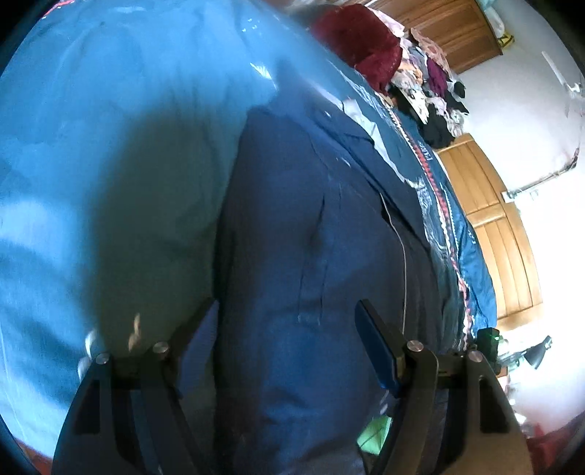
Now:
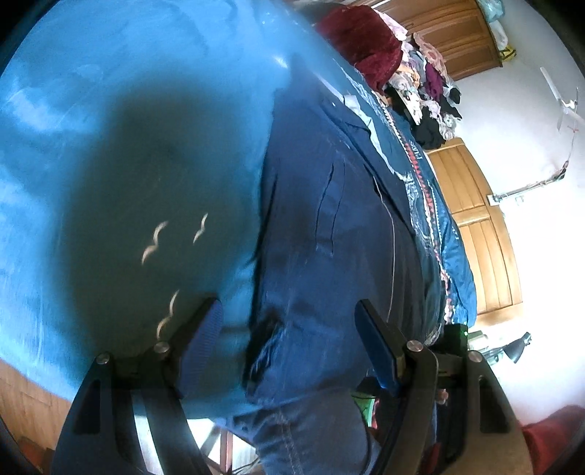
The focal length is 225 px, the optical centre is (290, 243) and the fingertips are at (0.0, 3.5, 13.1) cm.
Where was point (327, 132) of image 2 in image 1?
[320, 150]
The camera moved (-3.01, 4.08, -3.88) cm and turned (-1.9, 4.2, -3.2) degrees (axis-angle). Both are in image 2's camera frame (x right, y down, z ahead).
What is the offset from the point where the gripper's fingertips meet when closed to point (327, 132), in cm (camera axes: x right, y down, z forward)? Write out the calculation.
Match in image 1: (320, 150)
Lens distortion: too large to triangulate
Depth ≈ 29.8 cm
Right of the camera ≈ 5.4 cm
Down from the camera ≈ -16.3 cm
From the fingertips = (right, down, depth) - fingertips = (5.4, -16.3, 29.8) - (0.0, 3.5, 13.1) = (5.4, -19.8, 16.7) cm
Between the fingers? no
